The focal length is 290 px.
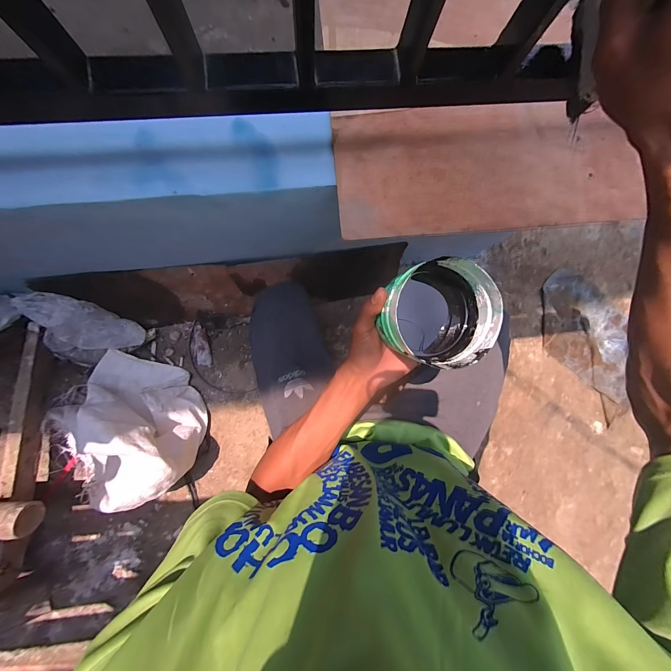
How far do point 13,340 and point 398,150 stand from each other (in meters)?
0.86

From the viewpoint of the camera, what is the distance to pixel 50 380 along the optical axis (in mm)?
704

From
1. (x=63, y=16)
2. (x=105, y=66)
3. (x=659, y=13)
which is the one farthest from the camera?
(x=63, y=16)

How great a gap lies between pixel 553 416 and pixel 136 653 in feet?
3.47

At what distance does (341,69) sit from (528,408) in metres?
0.96

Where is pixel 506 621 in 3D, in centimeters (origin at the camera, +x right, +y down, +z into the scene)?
(11.4, 19.1, 19.6)

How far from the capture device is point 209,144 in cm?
36.9

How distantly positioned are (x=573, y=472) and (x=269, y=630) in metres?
1.07

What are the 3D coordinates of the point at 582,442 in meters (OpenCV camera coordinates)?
(0.761, 0.329, 0.905)

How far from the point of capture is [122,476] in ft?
2.07

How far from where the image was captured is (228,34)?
0.99 meters

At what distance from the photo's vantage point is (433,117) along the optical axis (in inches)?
15.15

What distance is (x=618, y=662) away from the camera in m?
0.17

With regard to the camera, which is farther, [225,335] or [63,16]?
[63,16]

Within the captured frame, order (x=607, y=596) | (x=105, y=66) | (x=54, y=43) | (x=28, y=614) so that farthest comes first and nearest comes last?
(x=28, y=614), (x=105, y=66), (x=54, y=43), (x=607, y=596)

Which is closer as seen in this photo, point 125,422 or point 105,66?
point 105,66

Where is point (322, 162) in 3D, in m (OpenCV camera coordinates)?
(-0.016, -0.221, 0.375)

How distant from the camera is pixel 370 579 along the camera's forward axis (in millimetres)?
214

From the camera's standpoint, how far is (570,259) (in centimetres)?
90.7

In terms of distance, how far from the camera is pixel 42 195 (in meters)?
0.35

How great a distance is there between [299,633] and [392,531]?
0.335 feet

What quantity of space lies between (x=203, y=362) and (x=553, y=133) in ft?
2.70

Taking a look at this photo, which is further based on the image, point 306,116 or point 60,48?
point 306,116
